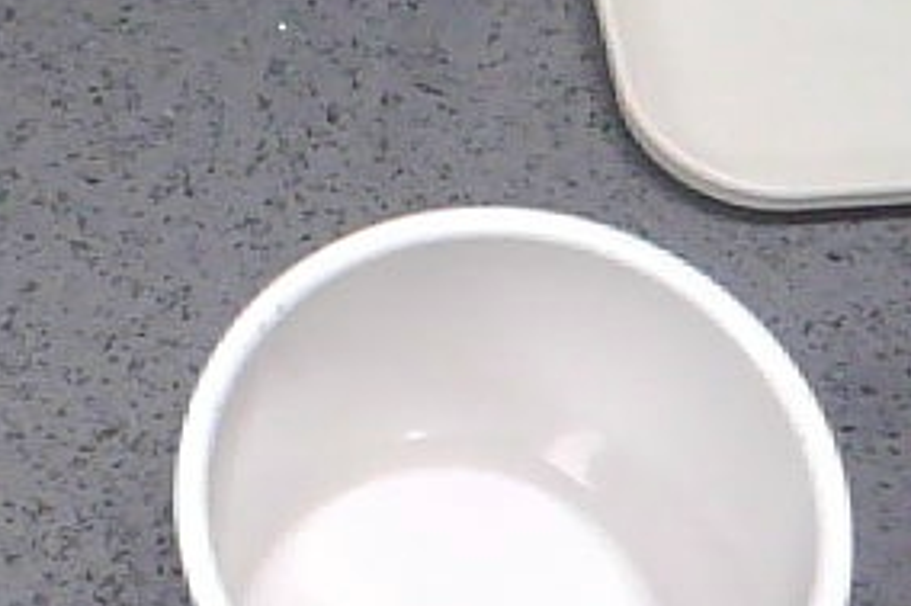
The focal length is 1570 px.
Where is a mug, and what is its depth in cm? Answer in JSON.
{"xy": [492, 440], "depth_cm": 28.7}
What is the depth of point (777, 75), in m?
0.37
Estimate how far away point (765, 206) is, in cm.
34.0
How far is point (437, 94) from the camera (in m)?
0.36
